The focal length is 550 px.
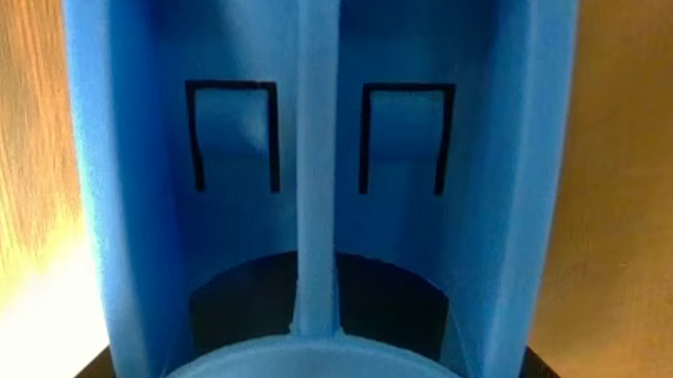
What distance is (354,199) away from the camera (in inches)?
2.98

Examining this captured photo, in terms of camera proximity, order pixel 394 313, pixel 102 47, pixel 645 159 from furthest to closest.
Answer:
pixel 645 159 → pixel 394 313 → pixel 102 47

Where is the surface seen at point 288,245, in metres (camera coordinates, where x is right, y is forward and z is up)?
(-0.007, 0.076, -0.008)

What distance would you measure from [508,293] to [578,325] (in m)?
0.110

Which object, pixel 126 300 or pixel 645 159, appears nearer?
pixel 126 300

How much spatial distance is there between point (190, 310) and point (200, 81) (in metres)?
0.034

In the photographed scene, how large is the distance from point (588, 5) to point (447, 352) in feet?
0.318

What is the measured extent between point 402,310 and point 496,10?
4.3 cm

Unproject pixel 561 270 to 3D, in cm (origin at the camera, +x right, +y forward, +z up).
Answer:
(6.3, 15.7, -2.3)

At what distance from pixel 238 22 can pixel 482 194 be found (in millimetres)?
37

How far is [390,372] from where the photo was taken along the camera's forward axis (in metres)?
0.069

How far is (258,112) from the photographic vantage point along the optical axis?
6.8 centimetres

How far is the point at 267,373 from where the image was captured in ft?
0.225

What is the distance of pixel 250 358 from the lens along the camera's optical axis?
68 mm

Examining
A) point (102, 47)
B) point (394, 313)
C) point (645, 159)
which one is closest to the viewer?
point (102, 47)

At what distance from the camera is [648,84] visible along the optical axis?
137mm

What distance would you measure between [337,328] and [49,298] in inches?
5.84

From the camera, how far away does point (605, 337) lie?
0.534 feet

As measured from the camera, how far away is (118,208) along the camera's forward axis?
0.062m

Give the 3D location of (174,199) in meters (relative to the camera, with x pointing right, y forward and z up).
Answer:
(-0.022, 0.074, -0.001)

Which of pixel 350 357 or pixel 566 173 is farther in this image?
pixel 566 173

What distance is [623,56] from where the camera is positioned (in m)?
0.135

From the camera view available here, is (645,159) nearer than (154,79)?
No
